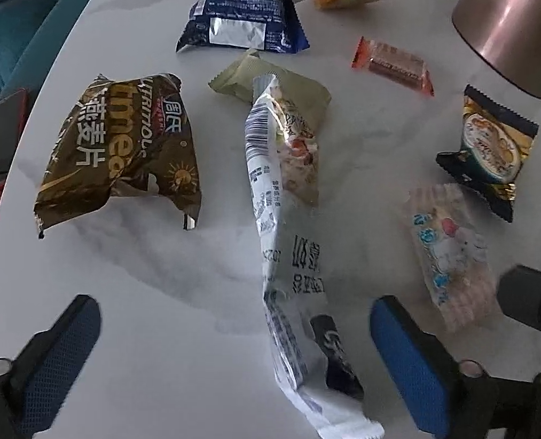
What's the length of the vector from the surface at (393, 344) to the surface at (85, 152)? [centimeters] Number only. 13.7
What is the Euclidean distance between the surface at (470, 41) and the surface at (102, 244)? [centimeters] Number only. 34.6
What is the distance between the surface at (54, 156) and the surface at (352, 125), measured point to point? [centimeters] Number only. 15.8
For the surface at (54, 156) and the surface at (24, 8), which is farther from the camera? surface at (24, 8)
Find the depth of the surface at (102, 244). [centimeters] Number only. 14.1
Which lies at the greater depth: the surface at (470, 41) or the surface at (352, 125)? surface at (470, 41)
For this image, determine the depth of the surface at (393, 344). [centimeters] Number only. 9.5
